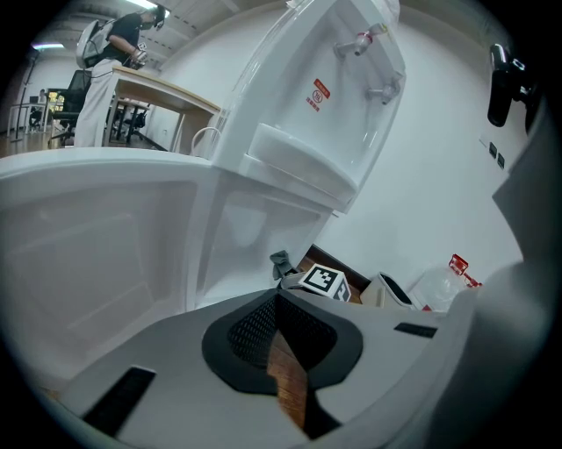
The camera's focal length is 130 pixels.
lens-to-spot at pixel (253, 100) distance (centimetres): 9.2
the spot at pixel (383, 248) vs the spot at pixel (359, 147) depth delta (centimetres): 45.0
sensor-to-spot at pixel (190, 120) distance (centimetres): 104.7
